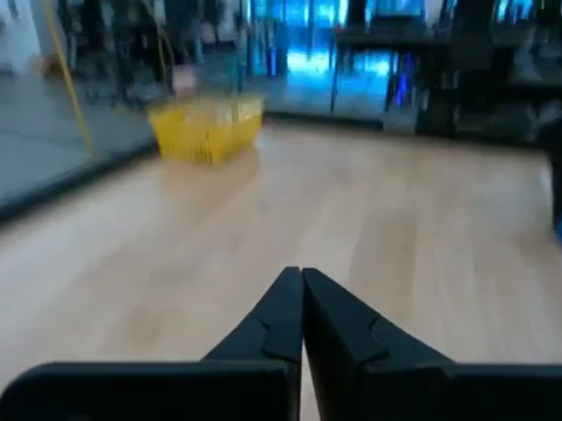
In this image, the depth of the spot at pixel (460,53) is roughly 559 mm.
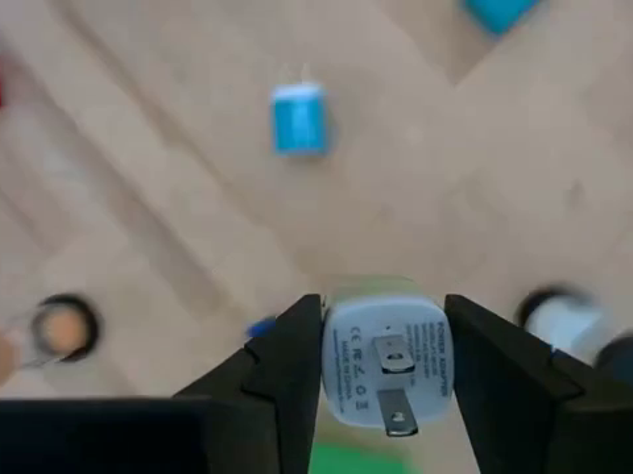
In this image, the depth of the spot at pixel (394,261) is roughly 256 mm.
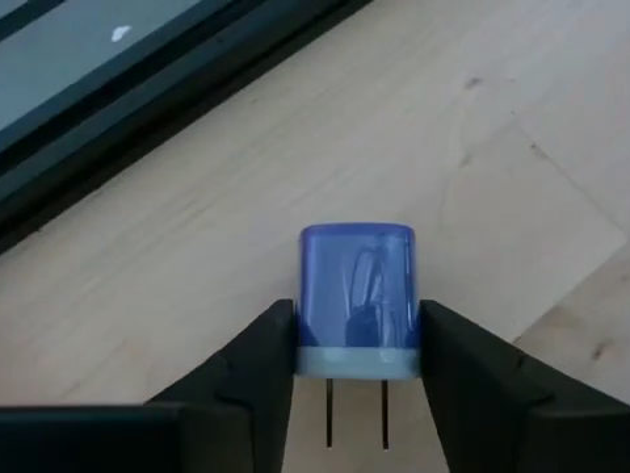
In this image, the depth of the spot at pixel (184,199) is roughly 128 mm.
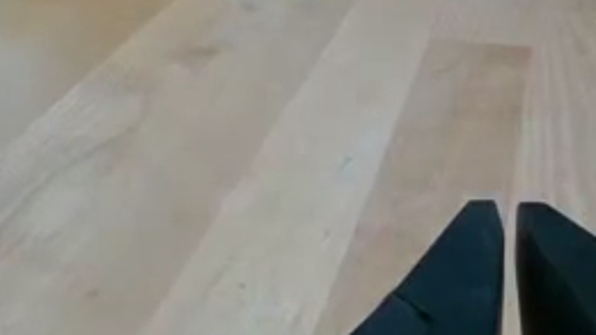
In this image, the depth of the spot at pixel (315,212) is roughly 253 mm.
